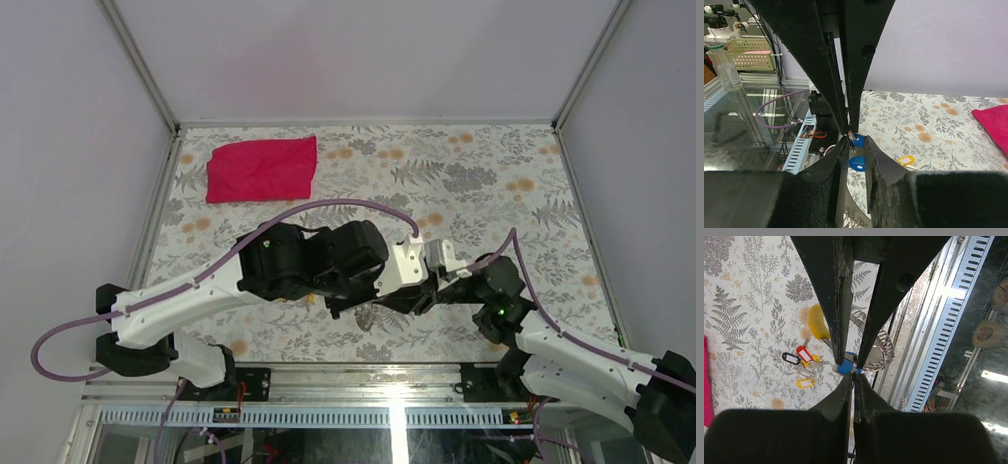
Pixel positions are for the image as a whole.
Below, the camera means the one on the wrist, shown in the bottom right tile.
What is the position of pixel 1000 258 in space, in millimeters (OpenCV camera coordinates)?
(262, -173, 334)

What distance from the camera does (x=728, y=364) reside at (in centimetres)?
48.0

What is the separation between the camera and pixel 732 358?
47.3 cm

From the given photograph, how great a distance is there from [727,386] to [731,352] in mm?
107

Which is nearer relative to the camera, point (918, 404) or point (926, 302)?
point (926, 302)

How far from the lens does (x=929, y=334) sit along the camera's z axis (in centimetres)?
39.2

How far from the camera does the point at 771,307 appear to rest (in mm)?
418

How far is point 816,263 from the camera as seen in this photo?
0.08 m

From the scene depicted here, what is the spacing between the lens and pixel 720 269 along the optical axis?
1.330 feet

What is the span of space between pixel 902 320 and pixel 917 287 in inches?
2.76

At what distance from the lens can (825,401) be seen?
0.282 ft

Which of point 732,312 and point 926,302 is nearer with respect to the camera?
point 926,302

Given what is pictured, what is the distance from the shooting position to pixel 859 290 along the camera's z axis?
38.3cm

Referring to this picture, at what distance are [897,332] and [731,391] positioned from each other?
1.562 feet

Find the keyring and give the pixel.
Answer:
[873, 360]

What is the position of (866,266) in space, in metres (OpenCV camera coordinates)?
(0.019, -0.170, 0.367)

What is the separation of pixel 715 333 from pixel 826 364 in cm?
29.0

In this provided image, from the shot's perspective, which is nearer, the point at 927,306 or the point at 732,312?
the point at 927,306

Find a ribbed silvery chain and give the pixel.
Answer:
(888, 347)
